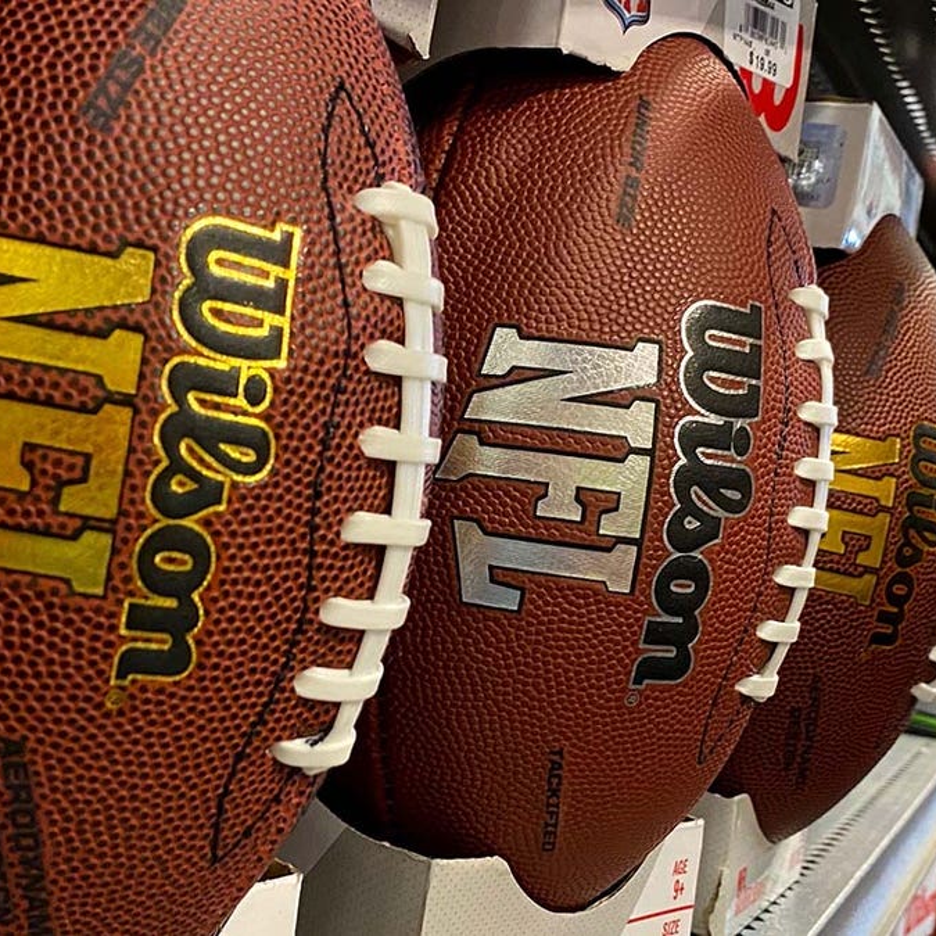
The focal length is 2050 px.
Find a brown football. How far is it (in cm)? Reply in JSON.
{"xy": [598, 463], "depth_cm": 62.3}
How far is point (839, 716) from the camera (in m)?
0.859
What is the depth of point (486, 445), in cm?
62.4
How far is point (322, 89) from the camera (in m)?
0.521
